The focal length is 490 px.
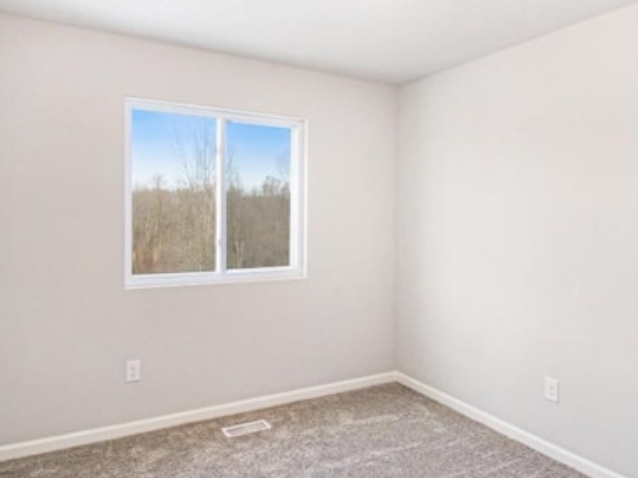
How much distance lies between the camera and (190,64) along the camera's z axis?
10.7 feet

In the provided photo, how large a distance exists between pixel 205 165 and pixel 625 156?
259 centimetres

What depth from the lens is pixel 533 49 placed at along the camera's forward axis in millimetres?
2936

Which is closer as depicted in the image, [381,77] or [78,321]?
[78,321]

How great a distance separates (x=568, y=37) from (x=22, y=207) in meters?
3.23

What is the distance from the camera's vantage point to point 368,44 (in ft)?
10.2

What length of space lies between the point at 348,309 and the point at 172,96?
2.05m

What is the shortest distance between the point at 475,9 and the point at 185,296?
248 cm

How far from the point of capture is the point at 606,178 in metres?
2.56

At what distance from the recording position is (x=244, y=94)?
3474 millimetres

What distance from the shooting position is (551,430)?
288cm

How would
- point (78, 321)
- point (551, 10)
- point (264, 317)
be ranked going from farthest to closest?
point (264, 317)
point (78, 321)
point (551, 10)

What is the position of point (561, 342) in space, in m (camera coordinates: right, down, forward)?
(1.41, 0.60, 2.83)

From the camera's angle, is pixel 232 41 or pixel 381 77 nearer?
pixel 232 41

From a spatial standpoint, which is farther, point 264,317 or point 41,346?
point 264,317

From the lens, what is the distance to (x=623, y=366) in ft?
8.24

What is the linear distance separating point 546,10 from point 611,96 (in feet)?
1.88

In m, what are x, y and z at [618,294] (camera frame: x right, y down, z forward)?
(1.57, 0.29, 2.53)

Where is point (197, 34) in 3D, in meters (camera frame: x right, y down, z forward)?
(-0.74, -1.26, 3.01)

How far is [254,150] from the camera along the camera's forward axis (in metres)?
3.68

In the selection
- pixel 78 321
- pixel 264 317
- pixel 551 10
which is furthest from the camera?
pixel 264 317

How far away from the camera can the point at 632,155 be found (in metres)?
2.44

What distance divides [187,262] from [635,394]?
9.05 feet
